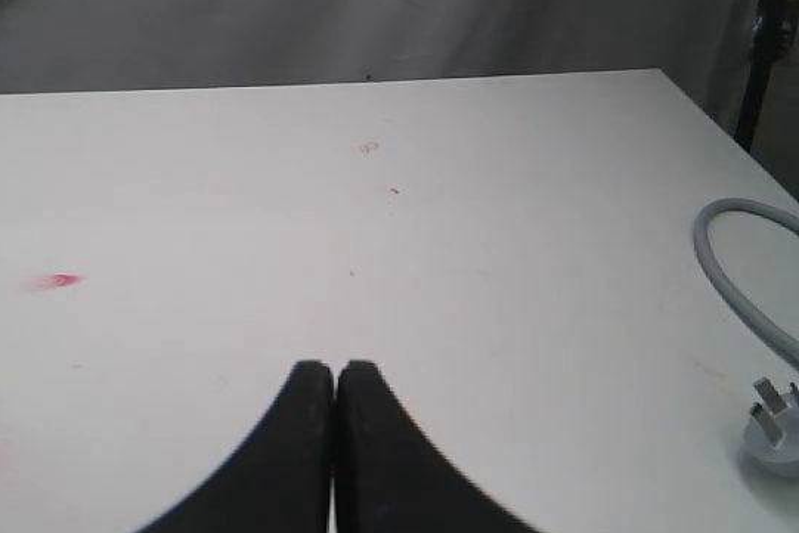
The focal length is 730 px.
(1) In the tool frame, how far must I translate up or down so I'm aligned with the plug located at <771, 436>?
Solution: Down: 99 millimeters.
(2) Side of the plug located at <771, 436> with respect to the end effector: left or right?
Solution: Right.
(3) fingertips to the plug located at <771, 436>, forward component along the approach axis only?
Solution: 143 millimeters.
